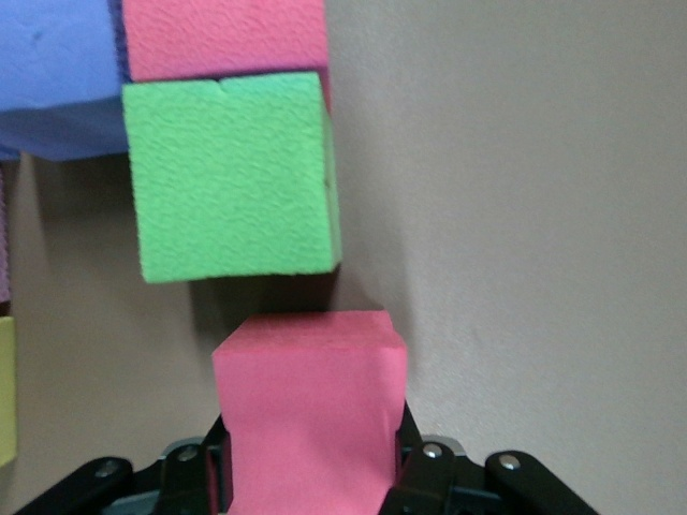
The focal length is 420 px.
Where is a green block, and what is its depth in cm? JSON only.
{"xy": [232, 155], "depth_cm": 12.4}
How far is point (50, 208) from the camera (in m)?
0.183
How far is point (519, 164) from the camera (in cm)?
18.6
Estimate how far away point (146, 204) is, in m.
0.124
